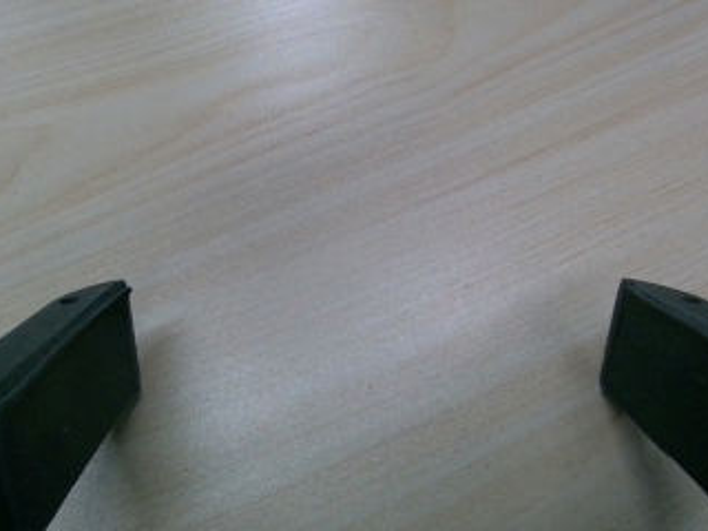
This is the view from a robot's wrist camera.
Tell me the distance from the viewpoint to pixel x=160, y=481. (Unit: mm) It's roughly 94 mm from the lens.
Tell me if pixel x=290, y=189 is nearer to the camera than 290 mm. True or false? True
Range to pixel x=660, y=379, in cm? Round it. 7 cm.
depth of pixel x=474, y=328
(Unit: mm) 112 mm or so.
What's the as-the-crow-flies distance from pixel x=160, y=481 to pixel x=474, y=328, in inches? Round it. It's about 3 in.
